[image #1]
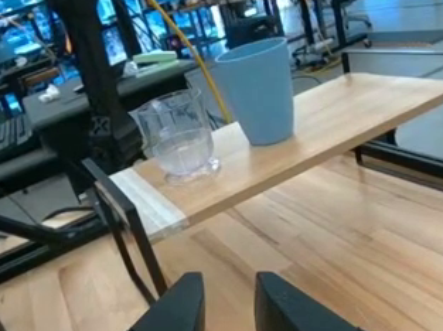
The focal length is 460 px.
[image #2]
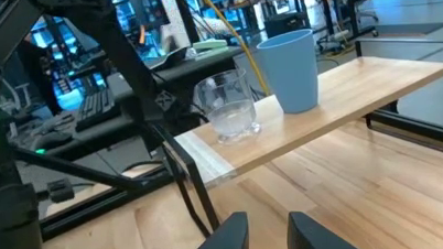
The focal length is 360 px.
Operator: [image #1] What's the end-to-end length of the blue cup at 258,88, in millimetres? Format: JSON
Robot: {"answer_mm": 117}
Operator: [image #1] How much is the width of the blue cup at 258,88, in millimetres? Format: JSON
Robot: {"answer_mm": 73}
